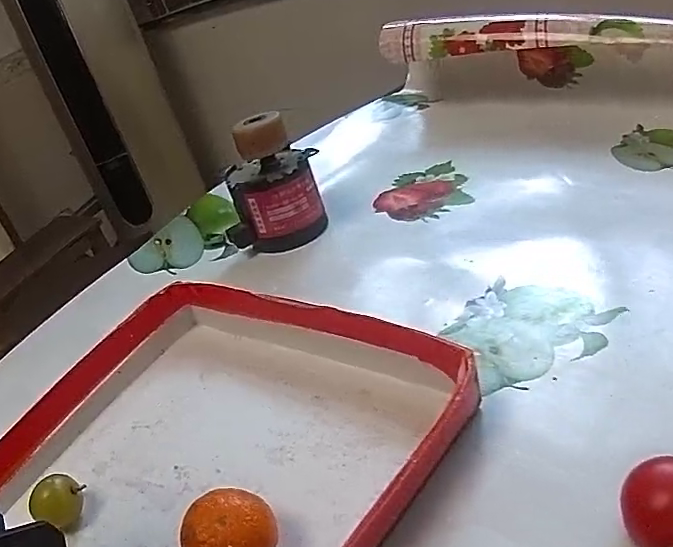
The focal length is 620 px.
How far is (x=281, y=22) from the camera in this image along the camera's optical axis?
1.716m

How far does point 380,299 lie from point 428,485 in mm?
137

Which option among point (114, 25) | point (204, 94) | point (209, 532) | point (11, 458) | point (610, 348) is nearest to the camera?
point (209, 532)

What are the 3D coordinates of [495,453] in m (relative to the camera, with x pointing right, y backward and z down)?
(0.064, -0.234, 0.070)

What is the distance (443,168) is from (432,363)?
25.0 cm

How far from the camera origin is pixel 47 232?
1621 mm

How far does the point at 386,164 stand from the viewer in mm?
509

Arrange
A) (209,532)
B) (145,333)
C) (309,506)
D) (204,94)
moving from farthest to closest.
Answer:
(204,94), (145,333), (309,506), (209,532)

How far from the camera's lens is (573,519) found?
19.7 cm

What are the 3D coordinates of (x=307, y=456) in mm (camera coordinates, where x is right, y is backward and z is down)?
(-13, -256, 78)

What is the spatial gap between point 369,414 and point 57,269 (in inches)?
54.99

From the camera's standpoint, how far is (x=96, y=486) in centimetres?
27.6

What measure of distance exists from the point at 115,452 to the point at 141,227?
1.840 meters

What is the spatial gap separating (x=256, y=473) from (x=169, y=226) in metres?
0.258

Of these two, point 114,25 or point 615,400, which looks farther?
point 114,25

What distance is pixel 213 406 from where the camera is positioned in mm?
301

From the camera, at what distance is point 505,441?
0.237 m

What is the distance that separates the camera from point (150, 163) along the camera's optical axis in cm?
198.7

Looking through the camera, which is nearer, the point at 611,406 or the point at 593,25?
the point at 611,406

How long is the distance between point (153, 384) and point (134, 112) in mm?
1777

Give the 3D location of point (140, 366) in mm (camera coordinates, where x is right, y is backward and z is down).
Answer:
(-115, -348, 51)

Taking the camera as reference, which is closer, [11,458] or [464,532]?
[464,532]

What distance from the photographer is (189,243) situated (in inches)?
17.90
